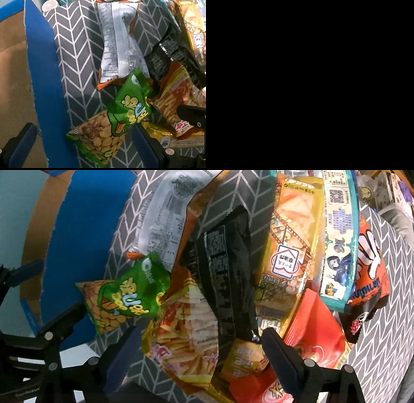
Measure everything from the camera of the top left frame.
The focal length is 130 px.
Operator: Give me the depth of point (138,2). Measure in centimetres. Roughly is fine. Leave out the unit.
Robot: 20
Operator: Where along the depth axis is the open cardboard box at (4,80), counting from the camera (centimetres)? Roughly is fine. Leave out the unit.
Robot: 22
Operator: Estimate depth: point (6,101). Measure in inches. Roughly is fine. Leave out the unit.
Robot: 9
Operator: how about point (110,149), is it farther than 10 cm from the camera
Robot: yes
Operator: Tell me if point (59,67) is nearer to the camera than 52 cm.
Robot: yes
